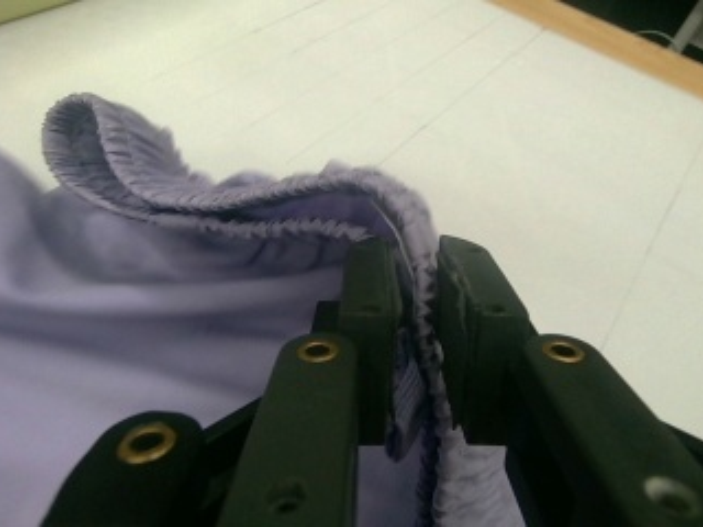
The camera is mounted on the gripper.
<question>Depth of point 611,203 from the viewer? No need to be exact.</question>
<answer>I'd estimate 0.22 m.</answer>
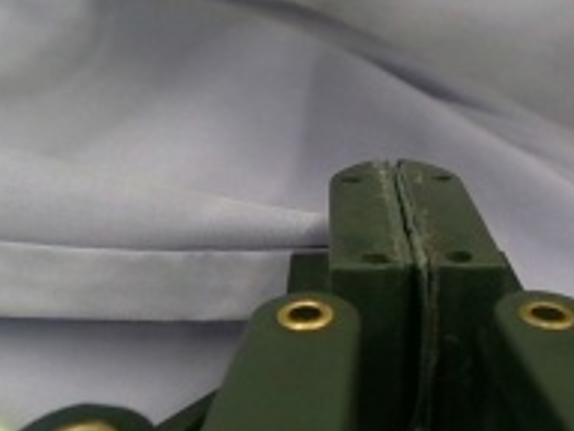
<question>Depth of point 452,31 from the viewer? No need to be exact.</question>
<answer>I'd estimate 0.22 m.</answer>
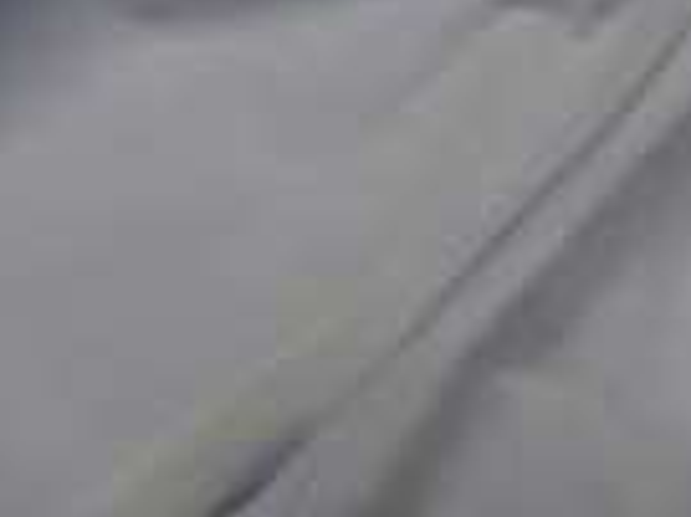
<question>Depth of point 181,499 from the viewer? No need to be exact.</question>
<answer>I'd estimate 0.15 m.</answer>
